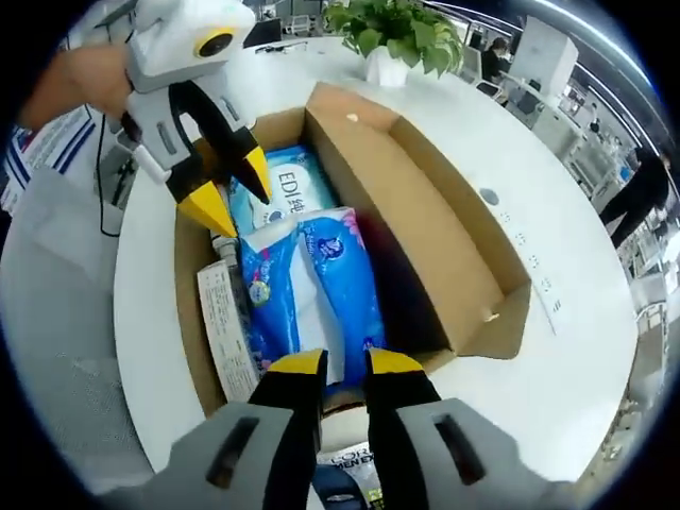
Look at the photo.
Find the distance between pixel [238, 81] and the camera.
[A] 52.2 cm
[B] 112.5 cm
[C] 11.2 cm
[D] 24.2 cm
[A]
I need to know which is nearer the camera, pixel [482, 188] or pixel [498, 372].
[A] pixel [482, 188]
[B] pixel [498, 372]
[B]
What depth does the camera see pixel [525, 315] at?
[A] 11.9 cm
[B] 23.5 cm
[A]
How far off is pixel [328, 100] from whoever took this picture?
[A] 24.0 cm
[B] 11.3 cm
[A]
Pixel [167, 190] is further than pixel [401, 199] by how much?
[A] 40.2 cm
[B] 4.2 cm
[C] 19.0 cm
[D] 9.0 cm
[D]
